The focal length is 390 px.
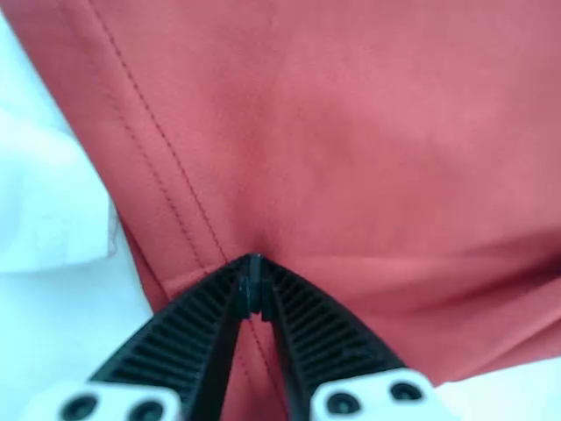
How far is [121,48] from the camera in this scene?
0.10m

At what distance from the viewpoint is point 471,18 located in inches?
4.41

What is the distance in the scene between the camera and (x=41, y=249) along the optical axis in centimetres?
11.6

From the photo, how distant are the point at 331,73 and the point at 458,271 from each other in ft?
0.26

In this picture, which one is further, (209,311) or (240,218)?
(240,218)

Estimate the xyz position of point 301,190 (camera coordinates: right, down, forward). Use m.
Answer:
(0.007, -0.006, 0.121)

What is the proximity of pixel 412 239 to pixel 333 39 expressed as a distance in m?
0.07

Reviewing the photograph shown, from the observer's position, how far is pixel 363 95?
115mm

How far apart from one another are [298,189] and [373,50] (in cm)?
4.5

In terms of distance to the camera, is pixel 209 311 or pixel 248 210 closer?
pixel 209 311

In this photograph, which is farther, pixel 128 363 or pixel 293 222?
pixel 293 222

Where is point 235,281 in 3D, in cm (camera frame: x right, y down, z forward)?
(-1.2, 2.0, 10.9)

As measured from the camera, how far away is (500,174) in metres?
0.13

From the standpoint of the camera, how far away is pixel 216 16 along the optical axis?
4.14 inches

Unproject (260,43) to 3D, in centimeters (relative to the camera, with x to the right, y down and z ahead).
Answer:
(-0.5, -4.5, 10.8)

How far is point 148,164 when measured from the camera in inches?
4.30

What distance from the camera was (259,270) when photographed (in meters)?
0.12

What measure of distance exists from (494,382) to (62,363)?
5.65 inches

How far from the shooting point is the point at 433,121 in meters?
0.12

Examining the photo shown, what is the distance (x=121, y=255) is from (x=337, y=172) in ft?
0.22

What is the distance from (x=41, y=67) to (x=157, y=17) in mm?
32
